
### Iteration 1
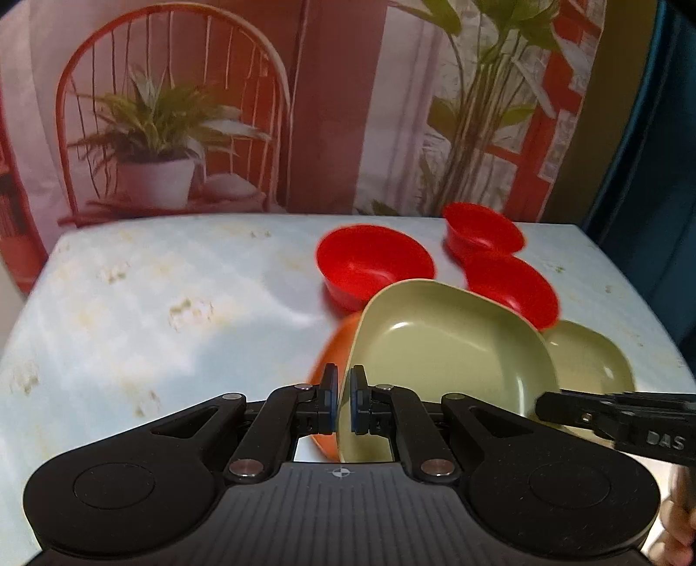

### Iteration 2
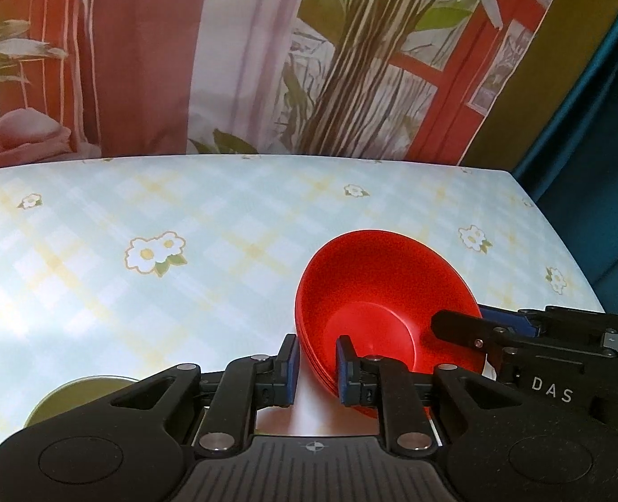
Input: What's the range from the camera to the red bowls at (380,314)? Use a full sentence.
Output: The camera sees the red bowls at (380,314) at a depth of 21.8 cm.
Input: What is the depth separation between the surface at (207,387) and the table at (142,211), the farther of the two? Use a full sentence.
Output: Relative to the surface at (207,387), the table at (142,211) is further back by 15.7 cm.
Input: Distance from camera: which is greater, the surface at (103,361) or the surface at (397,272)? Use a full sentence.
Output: Between the surface at (103,361) and the surface at (397,272), the one lying at greater depth is the surface at (397,272).
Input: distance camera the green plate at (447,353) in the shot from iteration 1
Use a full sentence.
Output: The camera is separated from the green plate at (447,353) in the shot from iteration 1 by 20.3 cm.
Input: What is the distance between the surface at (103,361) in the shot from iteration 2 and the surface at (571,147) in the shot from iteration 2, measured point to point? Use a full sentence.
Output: Taking depth into account, the surface at (103,361) in the shot from iteration 2 and the surface at (571,147) in the shot from iteration 2 are 77.3 cm apart.
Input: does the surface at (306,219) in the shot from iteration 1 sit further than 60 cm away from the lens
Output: nope
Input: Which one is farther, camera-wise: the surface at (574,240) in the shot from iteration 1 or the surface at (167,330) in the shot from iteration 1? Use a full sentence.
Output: Of the surface at (574,240) in the shot from iteration 1 and the surface at (167,330) in the shot from iteration 1, the one sitting further away is the surface at (574,240) in the shot from iteration 1.
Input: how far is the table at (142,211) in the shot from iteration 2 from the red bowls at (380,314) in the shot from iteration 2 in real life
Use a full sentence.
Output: The Euclidean distance from the red bowls at (380,314) in the shot from iteration 2 to the table at (142,211) in the shot from iteration 2 measures 19.8 cm.
